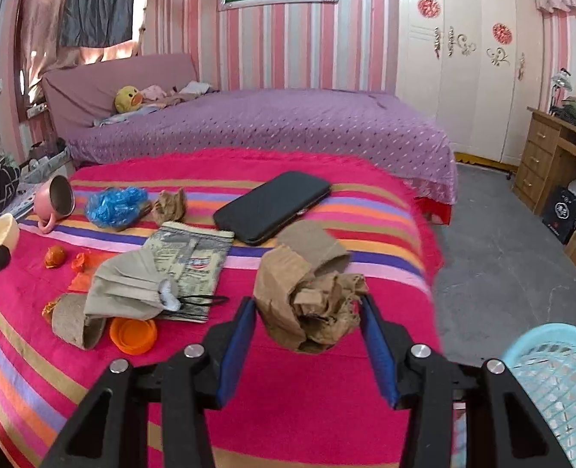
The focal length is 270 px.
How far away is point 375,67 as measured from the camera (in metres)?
2.257

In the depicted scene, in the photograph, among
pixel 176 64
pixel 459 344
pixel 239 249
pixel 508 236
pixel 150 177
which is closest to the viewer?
pixel 239 249

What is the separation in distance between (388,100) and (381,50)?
1.152m

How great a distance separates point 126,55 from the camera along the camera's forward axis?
1.635 meters

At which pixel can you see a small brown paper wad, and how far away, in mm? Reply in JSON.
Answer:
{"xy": [171, 206], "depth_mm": 304}

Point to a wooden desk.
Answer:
(563,156)

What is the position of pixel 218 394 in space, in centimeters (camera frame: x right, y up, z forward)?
(-2.0, -4.5, 6.3)

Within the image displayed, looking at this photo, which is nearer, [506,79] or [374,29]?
[506,79]

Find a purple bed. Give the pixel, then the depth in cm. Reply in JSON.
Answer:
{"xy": [262, 126], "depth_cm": 96.3}

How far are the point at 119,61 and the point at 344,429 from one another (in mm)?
2548

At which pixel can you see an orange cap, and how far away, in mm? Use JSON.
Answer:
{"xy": [133, 335], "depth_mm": 174}

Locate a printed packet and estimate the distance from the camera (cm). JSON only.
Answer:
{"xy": [191, 257], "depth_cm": 25.2}

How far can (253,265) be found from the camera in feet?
0.826

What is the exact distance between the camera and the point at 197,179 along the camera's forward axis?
403 millimetres

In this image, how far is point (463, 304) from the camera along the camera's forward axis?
78.2 cm

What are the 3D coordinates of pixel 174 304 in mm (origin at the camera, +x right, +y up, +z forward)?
(-86, -52, 182)

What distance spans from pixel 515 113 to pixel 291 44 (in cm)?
237.9

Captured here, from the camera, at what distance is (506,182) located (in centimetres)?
170.9

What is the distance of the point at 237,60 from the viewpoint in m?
2.475

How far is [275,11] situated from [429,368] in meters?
3.133

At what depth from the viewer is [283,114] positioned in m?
1.034

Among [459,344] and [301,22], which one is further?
[301,22]

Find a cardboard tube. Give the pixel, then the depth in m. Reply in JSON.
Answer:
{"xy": [314, 244], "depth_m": 0.221}
